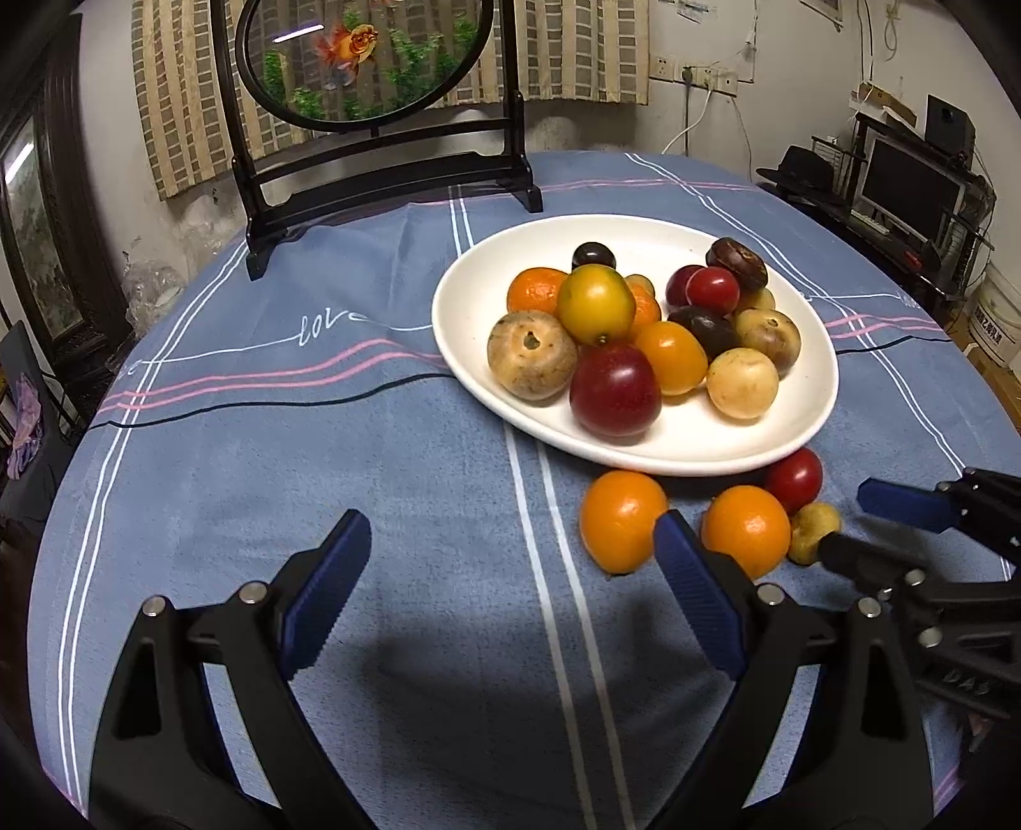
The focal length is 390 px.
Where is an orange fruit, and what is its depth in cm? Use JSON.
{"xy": [622, 505], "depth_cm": 13.3}
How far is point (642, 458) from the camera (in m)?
0.140
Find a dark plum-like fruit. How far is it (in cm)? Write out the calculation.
Location: (614, 390)
Opposite edges: (615, 344), (615, 437)
Size in pixels = 437 - 344 = 93 px
True size ~ 4.0 cm
Depth = focal length * true size / size in pixels = 390 * 4.0 / 93 = 16.8 cm
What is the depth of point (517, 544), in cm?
15.5
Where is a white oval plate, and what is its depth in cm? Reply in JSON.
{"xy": [689, 439], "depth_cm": 17.8}
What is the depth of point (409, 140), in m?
0.376
